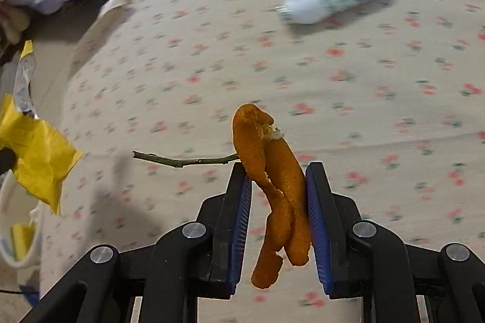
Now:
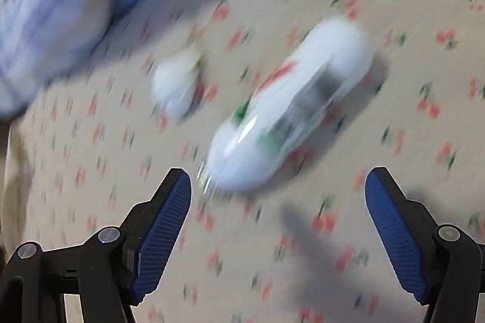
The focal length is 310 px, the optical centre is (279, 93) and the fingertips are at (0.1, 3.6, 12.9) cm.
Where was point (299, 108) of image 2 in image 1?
out of view
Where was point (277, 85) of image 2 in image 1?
out of view
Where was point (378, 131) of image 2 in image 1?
[379, 23]
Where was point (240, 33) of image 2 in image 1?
out of view
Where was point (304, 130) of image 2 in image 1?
[341, 0]
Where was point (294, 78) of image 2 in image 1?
out of view
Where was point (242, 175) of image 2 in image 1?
[302, 7]
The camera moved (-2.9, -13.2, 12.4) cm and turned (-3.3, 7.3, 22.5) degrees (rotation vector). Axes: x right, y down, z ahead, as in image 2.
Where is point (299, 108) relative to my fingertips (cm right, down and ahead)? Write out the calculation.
Same point in image 1: out of view, so can't triangulate
Depth by eye ≈ 14.9 cm
Right of the camera = (x − centre x) × depth ÷ focal length = (299 − 279) × 14.9 ÷ 310 = 1.0 cm
Down from the camera = (y − centre y) × depth ÷ focal length = (108 − 93) × 14.9 ÷ 310 = 0.7 cm
Offset = (right, down, depth) − fingertips = (1.0, 0.7, 14.9) − (0.1, 3.6, 12.9) = (0.9, -2.9, 2.0) cm
Between the fingers? no
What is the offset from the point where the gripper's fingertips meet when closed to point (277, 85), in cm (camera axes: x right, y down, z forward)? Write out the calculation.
Same point in image 1: out of view, so can't triangulate
Depth by eye ≈ 15.3 cm
Right of the camera = (x − centre x) × depth ÷ focal length = (277 − 279) × 15.3 ÷ 310 = -0.1 cm
Down from the camera = (y − centre y) × depth ÷ focal length = (85 − 93) × 15.3 ÷ 310 = -0.4 cm
Offset = (right, down, depth) − fingertips = (-0.1, -0.4, 15.3) − (0.1, 3.6, 12.9) = (-0.2, -4.0, 2.4) cm
Between the fingers? no
